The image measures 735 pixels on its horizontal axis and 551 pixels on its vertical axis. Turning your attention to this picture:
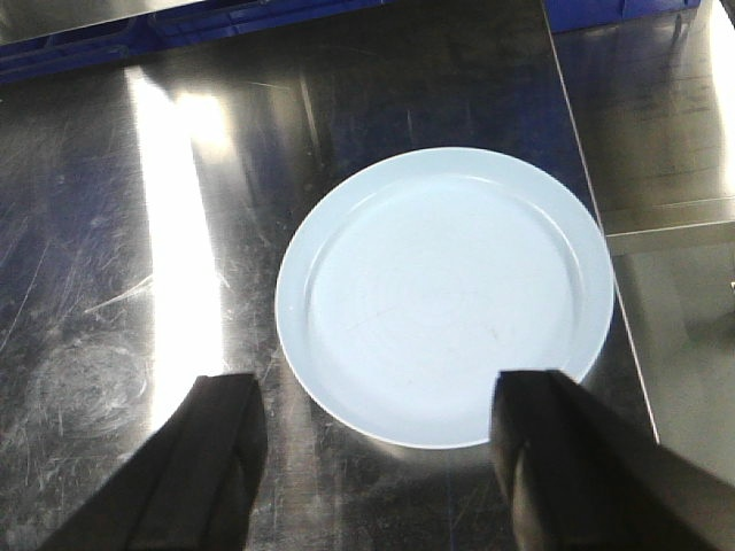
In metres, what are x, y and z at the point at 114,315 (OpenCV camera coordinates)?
(-0.165, 0.039, 0.377)

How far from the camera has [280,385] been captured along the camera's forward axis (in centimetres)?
32.5

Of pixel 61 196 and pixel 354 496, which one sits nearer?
pixel 354 496

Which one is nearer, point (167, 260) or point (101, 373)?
point (101, 373)

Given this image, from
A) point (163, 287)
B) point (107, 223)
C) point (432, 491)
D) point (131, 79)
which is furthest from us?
point (131, 79)

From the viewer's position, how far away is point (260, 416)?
0.10 meters

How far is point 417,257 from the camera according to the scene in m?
0.34

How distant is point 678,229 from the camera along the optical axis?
2.501 feet

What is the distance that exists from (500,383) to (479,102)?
331 millimetres

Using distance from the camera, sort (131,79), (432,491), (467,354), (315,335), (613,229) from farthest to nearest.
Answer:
(613,229) → (131,79) → (315,335) → (467,354) → (432,491)

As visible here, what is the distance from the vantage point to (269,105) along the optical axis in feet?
1.49

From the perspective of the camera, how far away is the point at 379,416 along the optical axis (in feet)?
0.96

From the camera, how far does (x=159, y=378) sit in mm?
345

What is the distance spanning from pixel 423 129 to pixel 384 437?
0.721ft

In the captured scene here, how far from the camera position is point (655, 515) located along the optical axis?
6.8 cm

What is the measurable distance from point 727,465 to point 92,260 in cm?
98.2

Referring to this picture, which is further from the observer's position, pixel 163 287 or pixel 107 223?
pixel 107 223

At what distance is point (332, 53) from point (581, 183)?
0.23 metres

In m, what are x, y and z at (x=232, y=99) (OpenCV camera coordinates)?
(-0.109, -0.127, 0.466)

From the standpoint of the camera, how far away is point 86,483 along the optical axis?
0.32 metres

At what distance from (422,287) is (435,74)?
184mm

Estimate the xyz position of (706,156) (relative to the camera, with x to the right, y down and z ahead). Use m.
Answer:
(0.490, -0.142, 0.827)
